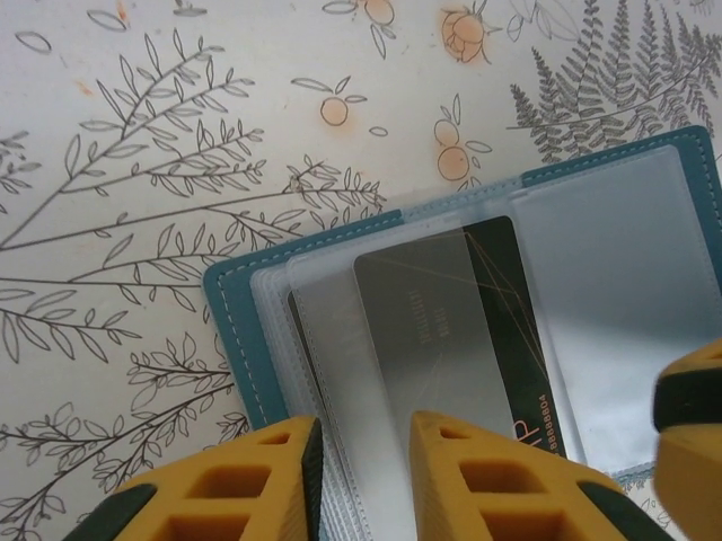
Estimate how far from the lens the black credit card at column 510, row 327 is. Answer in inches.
5.2 inches
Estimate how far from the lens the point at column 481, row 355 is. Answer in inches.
5.0 inches
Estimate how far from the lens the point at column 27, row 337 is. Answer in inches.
3.6 inches
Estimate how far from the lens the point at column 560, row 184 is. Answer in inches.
5.5 inches
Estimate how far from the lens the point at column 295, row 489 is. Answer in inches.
2.6 inches
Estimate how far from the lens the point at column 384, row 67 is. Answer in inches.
5.2 inches
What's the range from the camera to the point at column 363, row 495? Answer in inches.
4.6 inches
